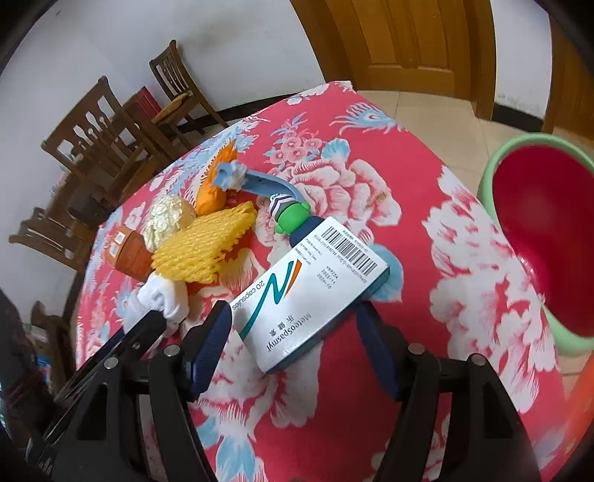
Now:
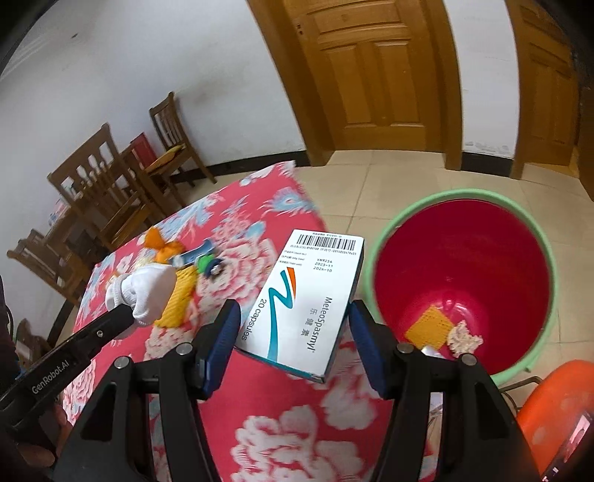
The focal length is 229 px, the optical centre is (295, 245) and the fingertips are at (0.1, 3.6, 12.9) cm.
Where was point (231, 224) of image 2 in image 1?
[292, 144]
